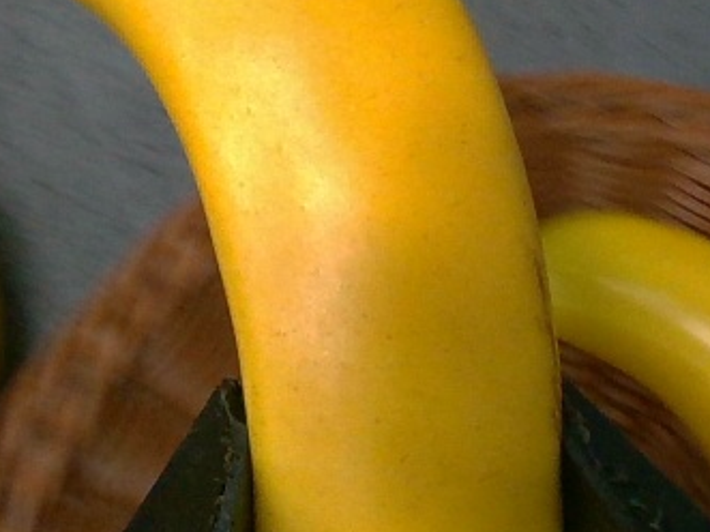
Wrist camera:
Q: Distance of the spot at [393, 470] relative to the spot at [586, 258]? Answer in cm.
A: 15.8
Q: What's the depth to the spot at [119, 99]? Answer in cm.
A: 29.5
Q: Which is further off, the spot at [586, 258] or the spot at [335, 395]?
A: spot at [586, 258]
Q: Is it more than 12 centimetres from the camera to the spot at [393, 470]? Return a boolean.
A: False
